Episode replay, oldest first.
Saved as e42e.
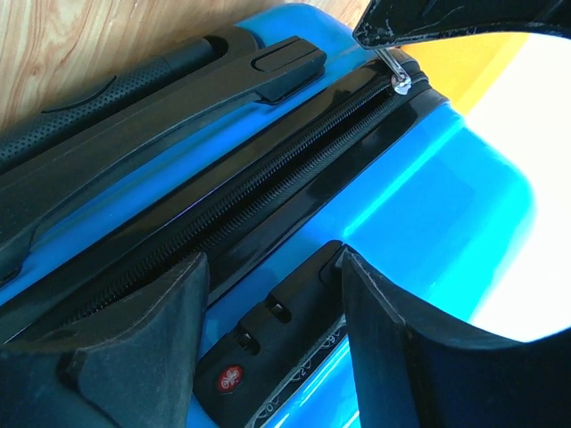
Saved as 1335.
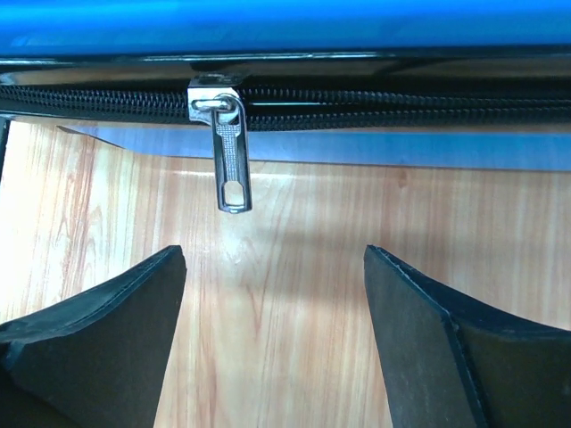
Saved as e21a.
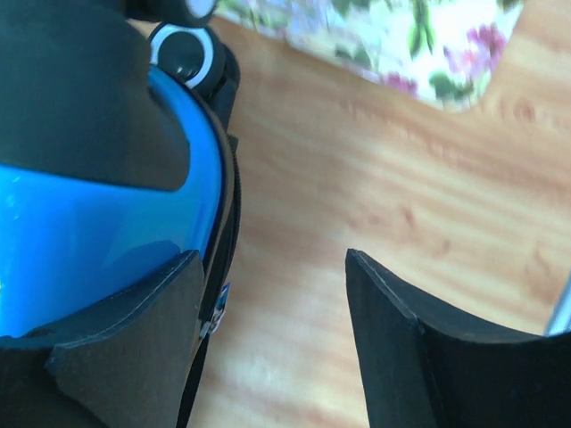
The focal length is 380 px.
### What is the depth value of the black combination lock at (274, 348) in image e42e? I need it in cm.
14.3

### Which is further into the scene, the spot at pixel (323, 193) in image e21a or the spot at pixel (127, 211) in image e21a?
spot at pixel (323, 193) in image e21a

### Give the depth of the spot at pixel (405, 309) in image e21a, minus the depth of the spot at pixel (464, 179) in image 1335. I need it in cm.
-12.1

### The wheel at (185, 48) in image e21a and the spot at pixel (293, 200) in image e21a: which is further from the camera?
spot at pixel (293, 200) in image e21a

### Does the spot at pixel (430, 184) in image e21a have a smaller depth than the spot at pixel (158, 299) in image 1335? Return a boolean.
false

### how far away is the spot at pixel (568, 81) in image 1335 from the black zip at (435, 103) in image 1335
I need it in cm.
2.7

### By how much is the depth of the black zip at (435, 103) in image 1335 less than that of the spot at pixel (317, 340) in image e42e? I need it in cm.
5.3

